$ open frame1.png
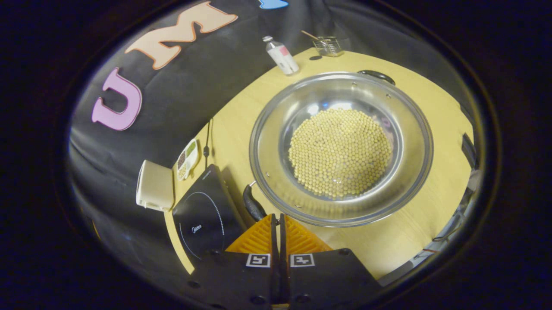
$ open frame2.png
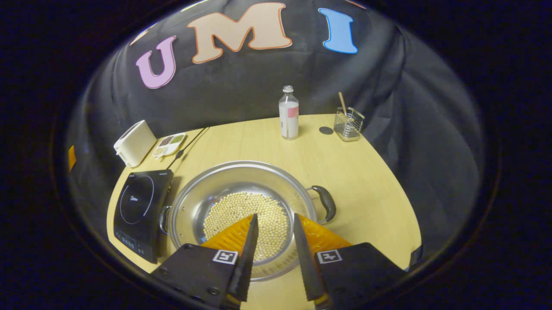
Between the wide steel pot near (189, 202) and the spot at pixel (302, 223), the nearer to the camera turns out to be the spot at pixel (302, 223).
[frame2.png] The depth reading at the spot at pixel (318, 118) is twenty-one inches.
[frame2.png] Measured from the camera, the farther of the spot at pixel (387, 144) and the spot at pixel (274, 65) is the spot at pixel (387, 144).
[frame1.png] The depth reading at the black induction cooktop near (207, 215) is nine inches.
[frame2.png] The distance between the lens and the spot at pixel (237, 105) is twenty inches.
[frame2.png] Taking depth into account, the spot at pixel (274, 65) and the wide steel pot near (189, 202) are twenty-one inches apart.
